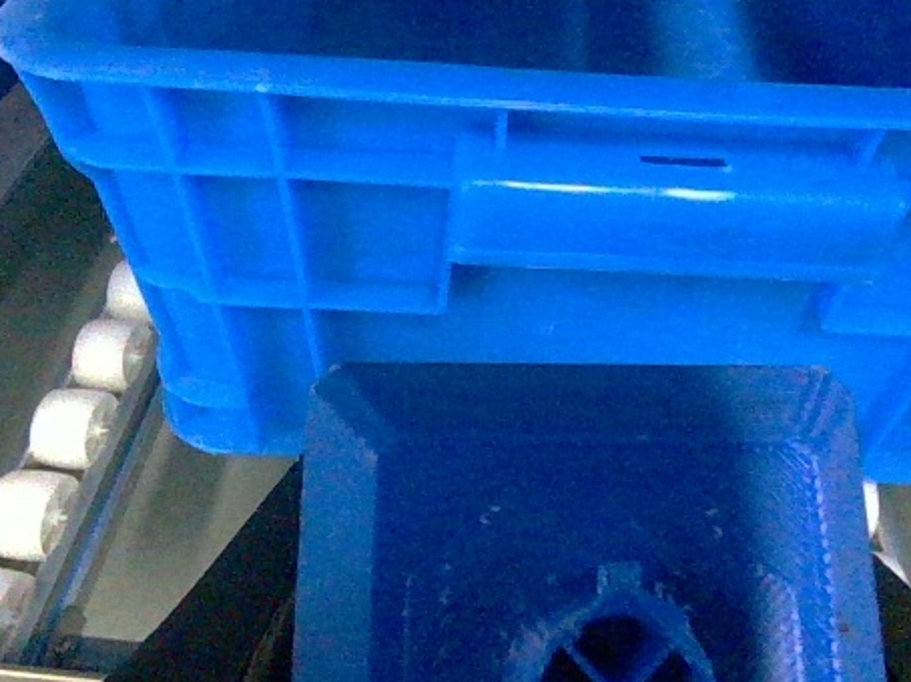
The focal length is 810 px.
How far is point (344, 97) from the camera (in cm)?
17.3
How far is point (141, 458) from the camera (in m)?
0.325
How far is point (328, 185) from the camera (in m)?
0.198
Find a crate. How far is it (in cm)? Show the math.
Position in the image: (528, 546)
Opposite edges: (301, 541), (863, 541)
Apparent span = 863 - 301 = 562 px
True span ≈ 4.4 cm
Distance from the camera = focal length × true span / apparent span = 810 × 4.4 / 562 = 6.3 cm
